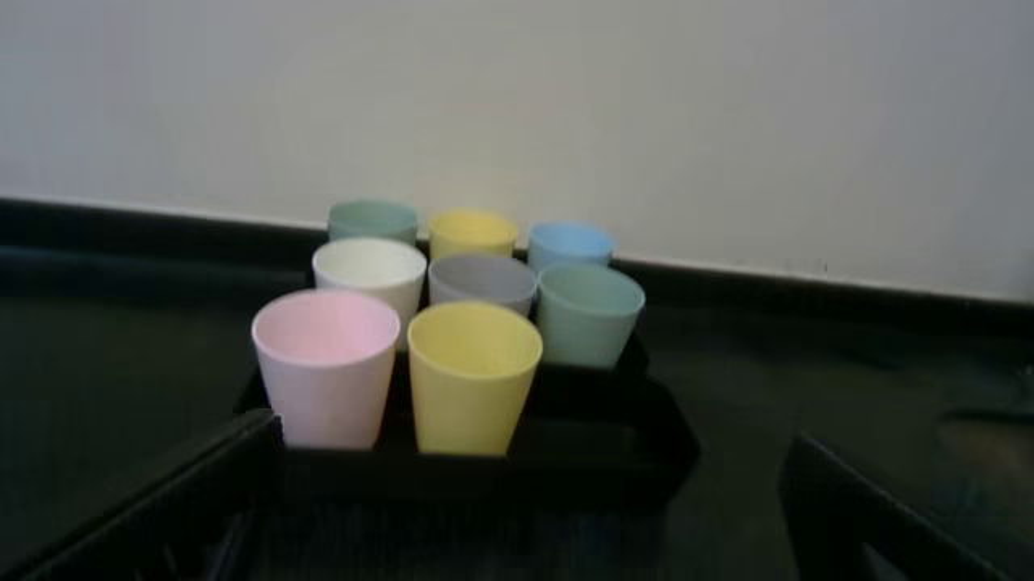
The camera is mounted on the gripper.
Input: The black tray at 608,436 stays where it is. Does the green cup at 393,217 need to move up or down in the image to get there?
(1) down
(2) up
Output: 1
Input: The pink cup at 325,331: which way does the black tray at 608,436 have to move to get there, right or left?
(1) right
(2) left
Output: 2
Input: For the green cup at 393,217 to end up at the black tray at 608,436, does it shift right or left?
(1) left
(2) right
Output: 2
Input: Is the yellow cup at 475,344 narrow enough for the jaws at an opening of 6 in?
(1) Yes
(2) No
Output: 1
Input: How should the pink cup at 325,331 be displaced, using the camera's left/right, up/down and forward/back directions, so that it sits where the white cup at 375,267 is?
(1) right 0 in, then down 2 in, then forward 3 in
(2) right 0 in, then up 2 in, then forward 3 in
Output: 2
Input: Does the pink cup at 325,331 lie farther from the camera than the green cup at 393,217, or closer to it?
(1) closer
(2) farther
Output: 1
